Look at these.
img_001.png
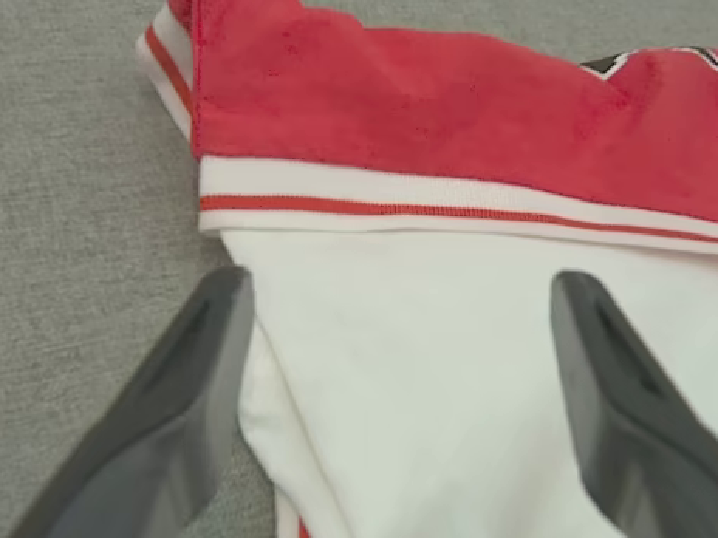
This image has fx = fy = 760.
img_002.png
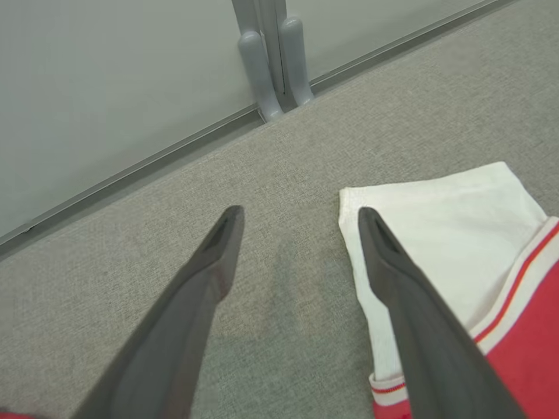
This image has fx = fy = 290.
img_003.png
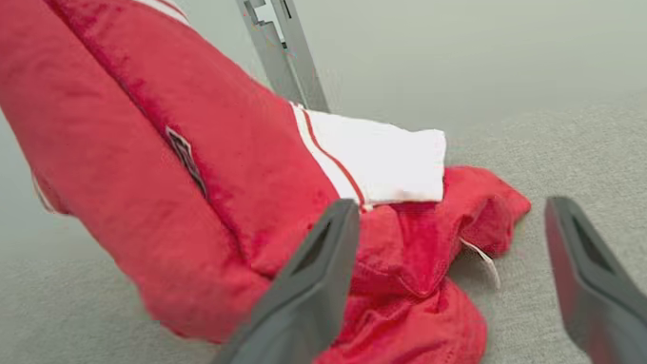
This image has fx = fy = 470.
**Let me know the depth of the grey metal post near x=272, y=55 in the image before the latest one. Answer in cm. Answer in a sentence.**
The grey metal post near x=272, y=55 in the image before the latest one sits 48.0cm from the camera.

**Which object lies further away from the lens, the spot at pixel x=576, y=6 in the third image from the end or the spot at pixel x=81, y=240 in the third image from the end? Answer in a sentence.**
As for the spot at pixel x=576, y=6 in the third image from the end and the spot at pixel x=81, y=240 in the third image from the end, the farther away is the spot at pixel x=576, y=6 in the third image from the end.

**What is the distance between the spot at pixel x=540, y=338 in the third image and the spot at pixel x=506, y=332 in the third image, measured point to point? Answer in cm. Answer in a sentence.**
The segment joining the spot at pixel x=540, y=338 in the third image and the spot at pixel x=506, y=332 in the third image has a length of 1.7cm.

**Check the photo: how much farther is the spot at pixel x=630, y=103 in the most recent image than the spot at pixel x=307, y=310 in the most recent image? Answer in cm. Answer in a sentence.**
The additional distance from the camera to the spot at pixel x=630, y=103 in the most recent image, beyond the spot at pixel x=307, y=310 in the most recent image, is 31.9cm.

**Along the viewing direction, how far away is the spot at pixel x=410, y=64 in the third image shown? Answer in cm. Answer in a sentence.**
The distance between the lens and the spot at pixel x=410, y=64 in the third image shown is 72.7cm.

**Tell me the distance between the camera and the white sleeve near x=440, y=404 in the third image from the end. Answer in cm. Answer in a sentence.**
The white sleeve near x=440, y=404 in the third image from the end sits 16.1cm from the camera.

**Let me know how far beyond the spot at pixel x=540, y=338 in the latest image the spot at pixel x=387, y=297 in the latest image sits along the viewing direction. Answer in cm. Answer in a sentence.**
Along the optical axis, the spot at pixel x=387, y=297 in the latest image lies beyond the spot at pixel x=540, y=338 in the latest image by 3.5cm.

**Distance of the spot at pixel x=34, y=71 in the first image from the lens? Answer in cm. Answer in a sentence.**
The range from the camera to the spot at pixel x=34, y=71 in the first image is 20.3cm.

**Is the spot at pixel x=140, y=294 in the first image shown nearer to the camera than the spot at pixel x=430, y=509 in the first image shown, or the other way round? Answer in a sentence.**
Of the two, the spot at pixel x=430, y=509 in the first image shown and the spot at pixel x=140, y=294 in the first image shown, the one nearest the camera is the spot at pixel x=430, y=509 in the first image shown.

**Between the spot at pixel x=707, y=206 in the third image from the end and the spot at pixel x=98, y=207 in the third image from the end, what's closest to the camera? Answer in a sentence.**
Of the spot at pixel x=98, y=207 in the third image from the end and the spot at pixel x=707, y=206 in the third image from the end, the one nearer the lens is the spot at pixel x=98, y=207 in the third image from the end.

